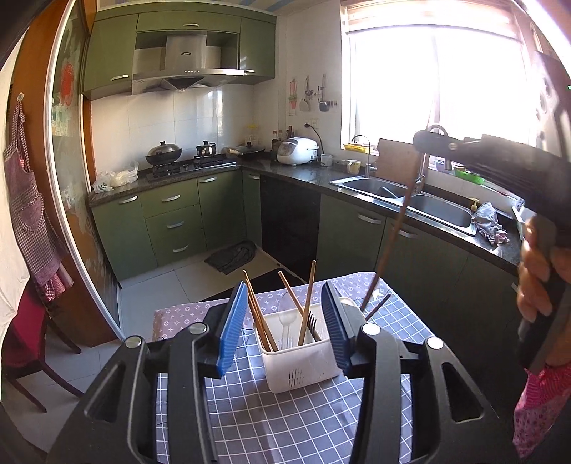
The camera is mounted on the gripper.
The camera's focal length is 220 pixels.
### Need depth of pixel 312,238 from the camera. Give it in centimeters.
134.4

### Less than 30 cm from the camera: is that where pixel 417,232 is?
No

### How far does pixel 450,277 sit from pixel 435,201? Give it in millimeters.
530

